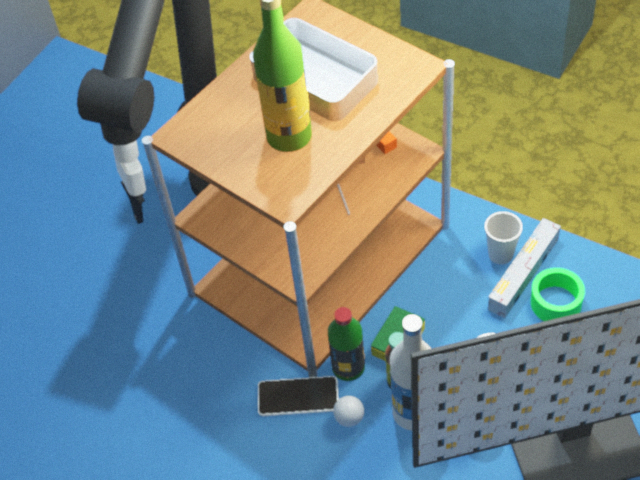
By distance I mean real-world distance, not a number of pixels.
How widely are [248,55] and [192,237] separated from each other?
339mm

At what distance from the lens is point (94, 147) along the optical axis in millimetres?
2507

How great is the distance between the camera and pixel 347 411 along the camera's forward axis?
202.1cm

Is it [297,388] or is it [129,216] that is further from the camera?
[129,216]

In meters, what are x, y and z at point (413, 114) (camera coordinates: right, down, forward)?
(0.307, -0.412, 3.750)

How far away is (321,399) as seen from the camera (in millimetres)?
2088

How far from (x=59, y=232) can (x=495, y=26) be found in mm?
1911

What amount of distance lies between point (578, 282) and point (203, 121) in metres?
0.776

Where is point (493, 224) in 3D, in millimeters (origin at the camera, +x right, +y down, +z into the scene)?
(337, -30, 2222)

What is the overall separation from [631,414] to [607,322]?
345 millimetres

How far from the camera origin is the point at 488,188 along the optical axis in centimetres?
354.5

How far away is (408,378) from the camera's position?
1898 millimetres

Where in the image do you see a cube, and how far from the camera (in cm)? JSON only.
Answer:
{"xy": [387, 143], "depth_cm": 210.1}

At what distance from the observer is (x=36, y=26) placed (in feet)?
8.692

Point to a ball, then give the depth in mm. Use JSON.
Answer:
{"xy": [348, 411], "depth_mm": 2021}

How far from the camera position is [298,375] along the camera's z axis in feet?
6.990

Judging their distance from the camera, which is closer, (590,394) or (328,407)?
(590,394)

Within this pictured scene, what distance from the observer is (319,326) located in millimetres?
2172

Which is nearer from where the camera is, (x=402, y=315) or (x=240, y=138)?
(x=240, y=138)
